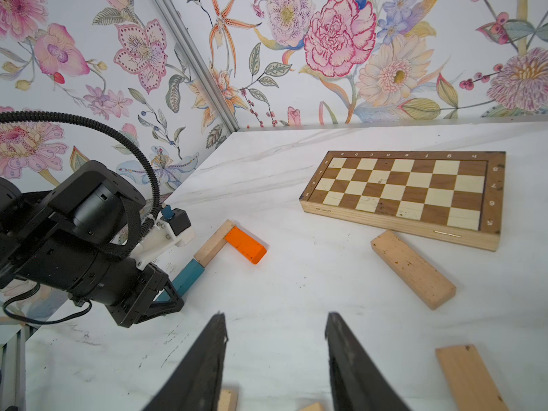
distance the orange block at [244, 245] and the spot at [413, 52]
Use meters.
0.430 m.
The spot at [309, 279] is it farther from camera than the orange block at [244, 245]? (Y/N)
N.
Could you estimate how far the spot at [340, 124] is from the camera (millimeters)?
567 mm.
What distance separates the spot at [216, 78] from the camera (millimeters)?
708 mm.
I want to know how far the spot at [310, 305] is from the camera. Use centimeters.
29.1 cm.
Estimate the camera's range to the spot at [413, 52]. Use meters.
0.394 m.
